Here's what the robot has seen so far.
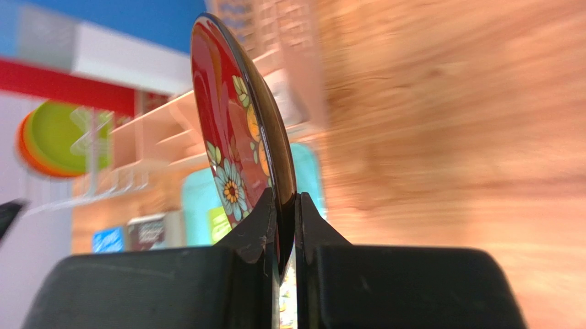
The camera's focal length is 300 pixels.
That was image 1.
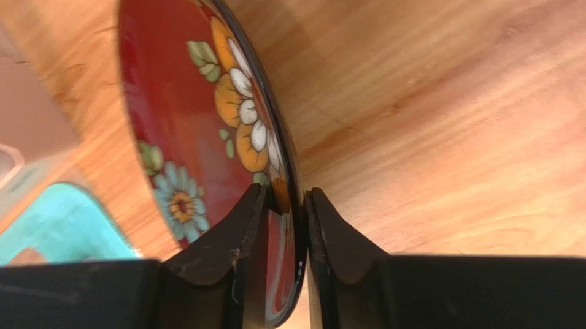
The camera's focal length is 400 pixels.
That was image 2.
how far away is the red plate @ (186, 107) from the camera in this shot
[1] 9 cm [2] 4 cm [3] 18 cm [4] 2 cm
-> [3]
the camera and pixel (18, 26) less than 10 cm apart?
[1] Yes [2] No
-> [2]
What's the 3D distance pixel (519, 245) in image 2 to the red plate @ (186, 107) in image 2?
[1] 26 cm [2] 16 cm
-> [2]
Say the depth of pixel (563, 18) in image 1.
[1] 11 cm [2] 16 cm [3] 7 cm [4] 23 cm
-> [4]
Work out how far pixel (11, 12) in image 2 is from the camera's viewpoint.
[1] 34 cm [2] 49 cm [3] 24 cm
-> [3]
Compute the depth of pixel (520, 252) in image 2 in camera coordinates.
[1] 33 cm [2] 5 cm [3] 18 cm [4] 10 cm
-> [3]
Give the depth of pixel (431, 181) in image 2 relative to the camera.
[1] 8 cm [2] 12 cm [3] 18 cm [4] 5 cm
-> [3]
